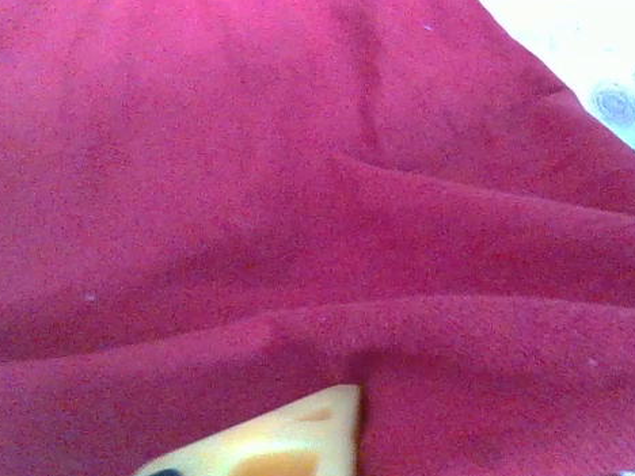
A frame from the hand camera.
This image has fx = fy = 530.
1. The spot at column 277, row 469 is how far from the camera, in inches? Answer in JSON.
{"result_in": 2.6}
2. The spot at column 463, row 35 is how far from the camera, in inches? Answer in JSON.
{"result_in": 12.0}
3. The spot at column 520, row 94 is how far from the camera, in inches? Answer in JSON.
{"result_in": 10.6}
